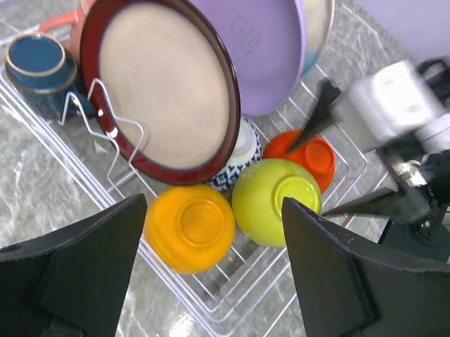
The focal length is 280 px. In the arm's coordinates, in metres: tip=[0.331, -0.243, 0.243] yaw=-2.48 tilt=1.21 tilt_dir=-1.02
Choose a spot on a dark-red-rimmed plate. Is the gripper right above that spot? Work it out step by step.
Dark-red-rimmed plate: at (159, 59)
Going straight down, the gripper lands at: (179, 228)
Error right in the image: about -0.035 m
Error up in the image: about 0.153 m
Image right, in the arm's axes = (cos(yaw), sin(yaw)) = (cos(-2.48), sin(-2.48)) = (-0.789, -0.614)
Image up, in the arm's axes = (-sin(yaw), cos(yaw)) = (0.614, -0.789)
Move = error right * image right + error up * image up = -0.035 * (-0.789, -0.614) + 0.153 * (0.614, -0.789) = (0.122, -0.099) m
New position = tip + move = (0.331, -0.243) + (0.122, -0.099) = (0.453, -0.342) m
Distance to move = sqrt(0.122^2 + (-0.099)^2) = 0.157 m
Lined up (within 0.02 m)? 0.157 >= 0.02, so no
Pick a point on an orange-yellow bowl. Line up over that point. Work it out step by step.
Orange-yellow bowl: at (190, 227)
Going straight down, the gripper lands at: (179, 228)
Error right in the image: about 0.011 m
Error up in the image: about 0.001 m
Image right, in the arm's axes = (cos(yaw), sin(yaw)) = (cos(-2.48), sin(-2.48)) = (-0.789, -0.614)
Image up, in the arm's axes = (-sin(yaw), cos(yaw)) = (0.614, -0.789)
Move = error right * image right + error up * image up = 0.011 * (-0.789, -0.614) + 0.001 * (0.614, -0.789) = (-0.008, -0.008) m
New position = tip + move = (0.331, -0.243) + (-0.008, -0.008) = (0.323, -0.251) m
Distance to move = sqrt((-0.008)^2 + (-0.008)^2) = 0.011 m
Lined up before moving (within 0.02 m)? 0.011 < 0.02, so yes
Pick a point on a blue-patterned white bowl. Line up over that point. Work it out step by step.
Blue-patterned white bowl: at (247, 152)
Going straight down, the gripper lands at: (179, 228)
Error right in the image: about 0.081 m
Error up in the image: about 0.097 m
Image right, in the arm's axes = (cos(yaw), sin(yaw)) = (cos(-2.48), sin(-2.48)) = (-0.789, -0.614)
Image up, in the arm's axes = (-sin(yaw), cos(yaw)) = (0.614, -0.789)
Move = error right * image right + error up * image up = 0.081 * (-0.789, -0.614) + 0.097 * (0.614, -0.789) = (-0.004, -0.126) m
New position = tip + move = (0.331, -0.243) + (-0.004, -0.126) = (0.327, -0.369) m
Distance to move = sqrt((-0.004)^2 + (-0.126)^2) = 0.126 m
Lined up before moving (within 0.02 m)? 0.126 >= 0.02, so no
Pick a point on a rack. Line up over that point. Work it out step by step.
Rack: at (246, 294)
Going straight down, the gripper lands at: (179, 228)
Error right in the image: about 0.103 m
Error up in the image: about -0.075 m
Image right, in the arm's axes = (cos(yaw), sin(yaw)) = (cos(-2.48), sin(-2.48)) = (-0.789, -0.614)
Image up, in the arm's axes = (-sin(yaw), cos(yaw)) = (0.614, -0.789)
Move = error right * image right + error up * image up = 0.103 * (-0.789, -0.614) + (-0.075) * (0.614, -0.789) = (-0.127, -0.004) m
New position = tip + move = (0.331, -0.243) + (-0.127, -0.004) = (0.204, -0.247) m
Distance to move = sqrt((-0.127)^2 + (-0.004)^2) = 0.127 m
Lined up before moving (within 0.02 m)? 0.127 >= 0.02, so no
